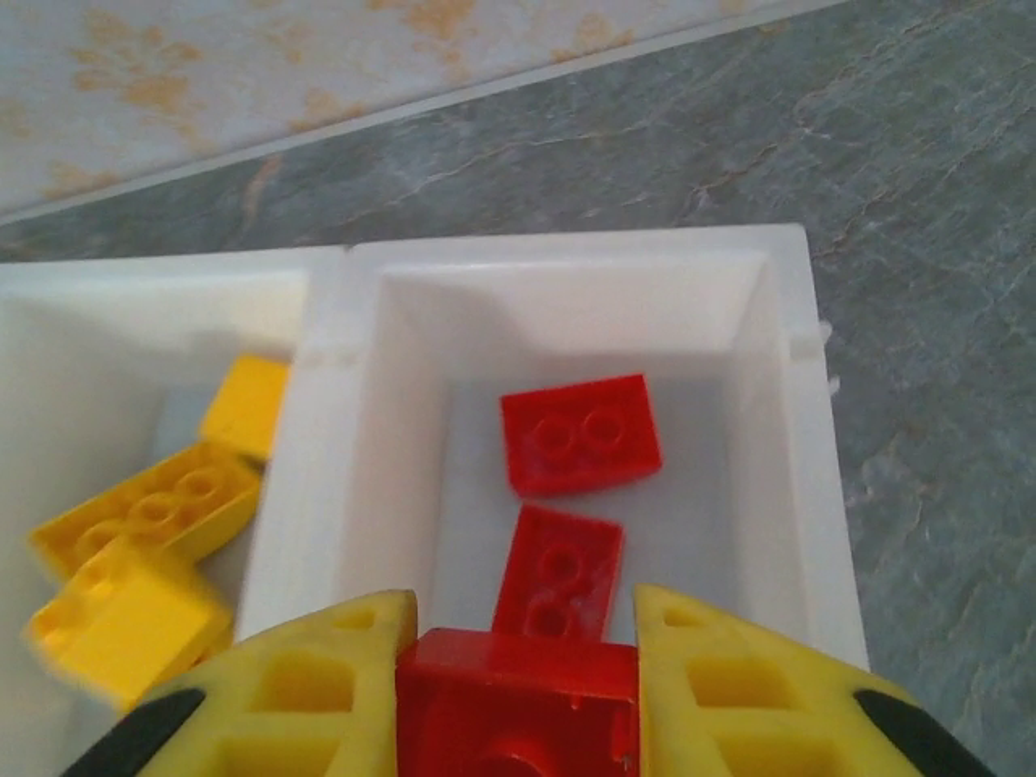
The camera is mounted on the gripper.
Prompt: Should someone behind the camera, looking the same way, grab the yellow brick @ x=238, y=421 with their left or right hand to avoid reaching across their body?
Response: left

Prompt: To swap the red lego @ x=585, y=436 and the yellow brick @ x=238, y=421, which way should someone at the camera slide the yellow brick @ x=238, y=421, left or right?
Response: right

